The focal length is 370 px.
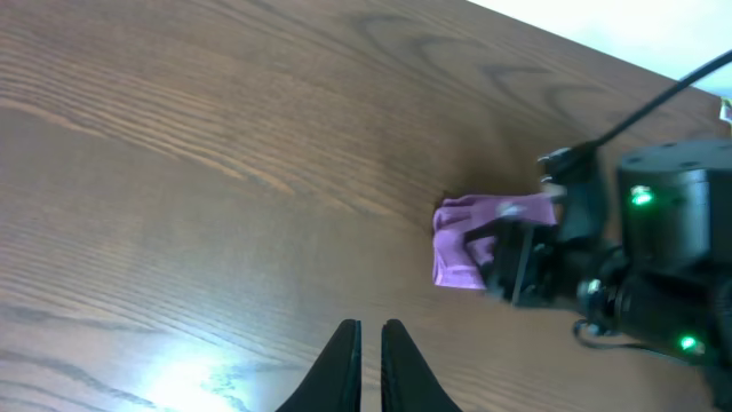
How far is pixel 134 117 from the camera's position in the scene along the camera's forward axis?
0.42 metres

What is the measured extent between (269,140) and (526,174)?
33.9 cm

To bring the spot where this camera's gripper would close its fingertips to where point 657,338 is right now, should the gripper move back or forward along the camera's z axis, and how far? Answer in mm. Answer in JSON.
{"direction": "forward", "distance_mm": 109}

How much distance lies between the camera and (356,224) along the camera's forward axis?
0.45 metres

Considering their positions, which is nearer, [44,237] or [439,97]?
[44,237]

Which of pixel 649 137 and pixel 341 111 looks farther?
pixel 649 137

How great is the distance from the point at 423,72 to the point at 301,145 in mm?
196

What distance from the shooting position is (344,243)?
438 millimetres

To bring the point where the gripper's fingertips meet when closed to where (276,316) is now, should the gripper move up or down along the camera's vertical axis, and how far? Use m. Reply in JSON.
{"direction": "down", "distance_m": 0.088}

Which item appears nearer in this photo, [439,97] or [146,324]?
[146,324]

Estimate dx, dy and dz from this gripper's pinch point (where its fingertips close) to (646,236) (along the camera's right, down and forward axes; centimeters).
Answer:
(14.5, -1.8, 9.4)

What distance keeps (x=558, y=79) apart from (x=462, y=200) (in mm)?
251

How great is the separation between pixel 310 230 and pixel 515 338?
28.1 cm

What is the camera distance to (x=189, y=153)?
1.401 ft

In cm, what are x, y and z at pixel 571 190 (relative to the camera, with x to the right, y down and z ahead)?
(15.6, -1.2, 28.4)

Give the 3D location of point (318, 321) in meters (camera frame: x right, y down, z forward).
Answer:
(-0.056, 0.128, 0.416)

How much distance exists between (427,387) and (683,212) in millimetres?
182

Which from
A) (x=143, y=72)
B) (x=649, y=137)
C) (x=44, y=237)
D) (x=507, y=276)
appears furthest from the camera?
(x=649, y=137)

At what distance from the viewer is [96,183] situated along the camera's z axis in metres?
0.40

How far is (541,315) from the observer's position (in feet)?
1.52

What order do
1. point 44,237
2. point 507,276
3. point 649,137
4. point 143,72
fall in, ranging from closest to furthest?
1. point 507,276
2. point 44,237
3. point 143,72
4. point 649,137

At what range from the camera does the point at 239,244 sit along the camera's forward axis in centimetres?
41.7

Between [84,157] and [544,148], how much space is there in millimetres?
570

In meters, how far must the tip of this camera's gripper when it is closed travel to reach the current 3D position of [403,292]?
0.35

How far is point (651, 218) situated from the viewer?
185mm

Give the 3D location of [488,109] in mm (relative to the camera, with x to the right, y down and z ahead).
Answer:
(166, -133, 509)

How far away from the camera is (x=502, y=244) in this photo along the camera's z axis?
286 millimetres
